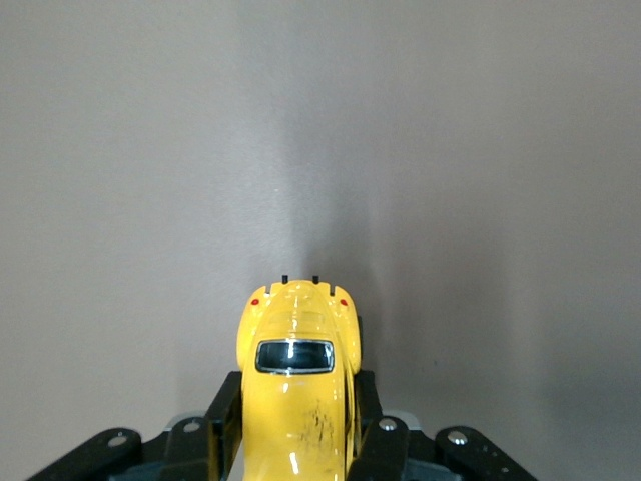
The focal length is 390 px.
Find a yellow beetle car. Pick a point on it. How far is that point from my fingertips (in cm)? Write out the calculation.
Where the fingertips would meet: at (299, 391), depth ≈ 16.4 cm
Yellow beetle car: at (298, 335), depth ≈ 13.2 cm
Ahead = object depth − fingertip depth = 13.2 − 16.4 = -3.2 cm
Right of the fingertips ≈ 0.2 cm
Down from the fingertips ≈ -3.2 cm
Straight-line distance = √(ahead² + right² + down²) = √((-3.2)² + 0.2² + (-3.2)²) = 4.5 cm
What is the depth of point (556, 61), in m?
0.24
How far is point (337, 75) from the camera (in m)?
0.24
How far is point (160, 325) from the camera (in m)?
0.25
